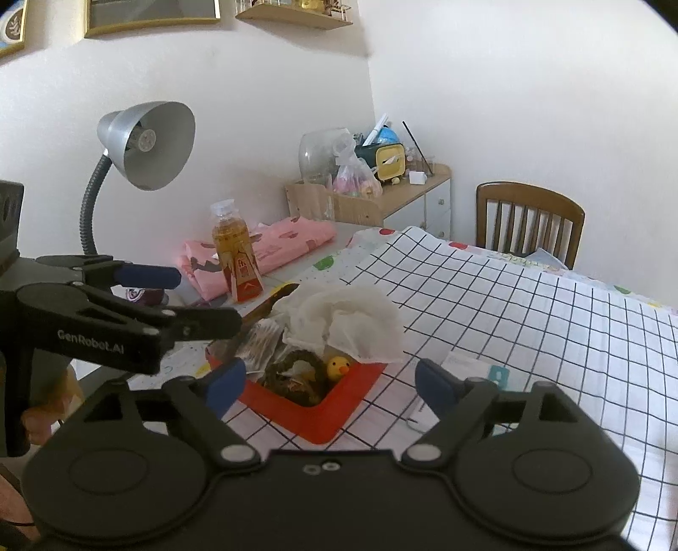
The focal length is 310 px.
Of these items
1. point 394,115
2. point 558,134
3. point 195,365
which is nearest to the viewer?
point 195,365

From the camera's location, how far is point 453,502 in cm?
4.2

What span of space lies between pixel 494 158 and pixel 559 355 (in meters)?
0.98

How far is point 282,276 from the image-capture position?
65.4 cm

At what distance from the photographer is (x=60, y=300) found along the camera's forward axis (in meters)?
0.11

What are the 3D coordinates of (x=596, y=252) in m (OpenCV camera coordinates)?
(1.051, -0.148, 0.923)

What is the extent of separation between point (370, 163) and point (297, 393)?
924mm

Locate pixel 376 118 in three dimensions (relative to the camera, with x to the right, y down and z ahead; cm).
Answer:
(20.0, -77.9, 127.7)

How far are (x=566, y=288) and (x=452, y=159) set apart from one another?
34.85 inches

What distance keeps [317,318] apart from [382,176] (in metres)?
0.85

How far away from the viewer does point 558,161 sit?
0.88 m

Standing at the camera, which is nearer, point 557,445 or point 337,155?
point 557,445

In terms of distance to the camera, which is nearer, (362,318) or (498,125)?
(362,318)

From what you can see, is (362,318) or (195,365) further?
(195,365)

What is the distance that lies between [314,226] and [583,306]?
0.63 m

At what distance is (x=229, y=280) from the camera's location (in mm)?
560

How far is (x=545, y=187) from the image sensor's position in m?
0.97

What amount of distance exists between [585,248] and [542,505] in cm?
135.2

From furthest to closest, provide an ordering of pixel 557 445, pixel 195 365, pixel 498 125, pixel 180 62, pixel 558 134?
pixel 498 125 → pixel 558 134 → pixel 180 62 → pixel 195 365 → pixel 557 445

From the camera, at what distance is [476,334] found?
0.42 meters

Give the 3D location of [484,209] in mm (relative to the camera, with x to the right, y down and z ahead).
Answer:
(603, -318, 1121)

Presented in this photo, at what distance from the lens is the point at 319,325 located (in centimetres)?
34.6

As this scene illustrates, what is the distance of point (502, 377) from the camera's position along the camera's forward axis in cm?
32.1
